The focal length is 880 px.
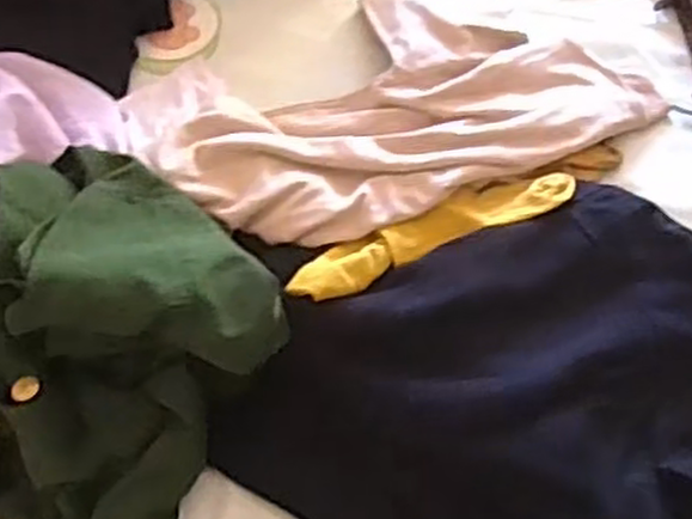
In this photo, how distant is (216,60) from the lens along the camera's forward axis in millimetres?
1122

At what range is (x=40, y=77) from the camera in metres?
1.067

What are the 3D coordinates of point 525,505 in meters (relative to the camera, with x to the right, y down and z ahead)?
(0.164, 0.220, 0.809)

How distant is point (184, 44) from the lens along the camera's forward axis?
1130 mm

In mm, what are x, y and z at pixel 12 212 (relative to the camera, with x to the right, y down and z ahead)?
(-311, -48, 890)

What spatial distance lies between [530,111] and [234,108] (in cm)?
34.4

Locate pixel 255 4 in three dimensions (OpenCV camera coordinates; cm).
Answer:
(-11.8, -33.8, 116.7)

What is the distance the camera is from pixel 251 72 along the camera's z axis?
3.608 ft

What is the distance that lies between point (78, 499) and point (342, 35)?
60.5cm

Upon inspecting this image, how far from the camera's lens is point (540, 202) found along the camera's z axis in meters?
0.938

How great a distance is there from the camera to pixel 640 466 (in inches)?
30.91

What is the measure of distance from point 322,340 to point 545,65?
0.428 meters

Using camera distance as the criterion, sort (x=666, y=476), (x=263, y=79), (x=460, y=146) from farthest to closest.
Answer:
(x=263, y=79), (x=460, y=146), (x=666, y=476)

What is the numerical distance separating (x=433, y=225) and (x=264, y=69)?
31.5 cm

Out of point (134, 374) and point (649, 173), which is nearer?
point (134, 374)

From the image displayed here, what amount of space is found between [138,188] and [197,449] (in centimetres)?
26.6

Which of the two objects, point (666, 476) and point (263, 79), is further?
point (263, 79)

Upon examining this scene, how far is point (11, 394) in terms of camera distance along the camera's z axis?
2.741 ft

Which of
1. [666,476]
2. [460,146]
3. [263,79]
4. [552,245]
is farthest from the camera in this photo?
[263,79]

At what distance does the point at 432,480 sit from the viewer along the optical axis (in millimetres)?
830

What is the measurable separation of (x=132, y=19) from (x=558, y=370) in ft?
2.273

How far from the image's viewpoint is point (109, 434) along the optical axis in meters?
0.849
